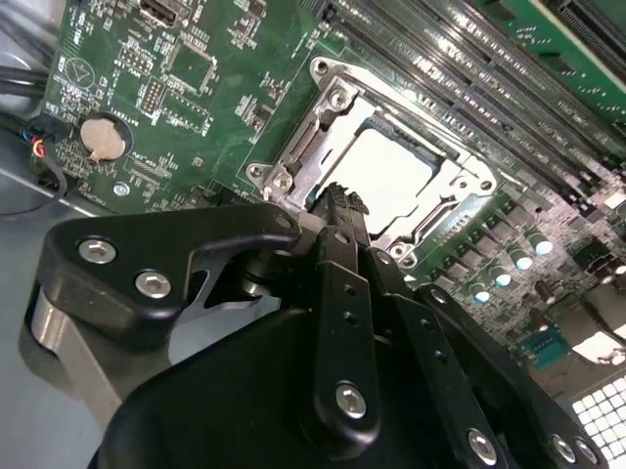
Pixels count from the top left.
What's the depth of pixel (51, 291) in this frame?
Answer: I'd say 7 centimeters.
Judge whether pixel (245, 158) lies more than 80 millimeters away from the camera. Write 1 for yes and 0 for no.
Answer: 1
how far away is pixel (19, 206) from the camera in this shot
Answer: 18 centimeters, roughly.
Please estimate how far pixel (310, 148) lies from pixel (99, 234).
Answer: Somewhere around 11 centimeters.
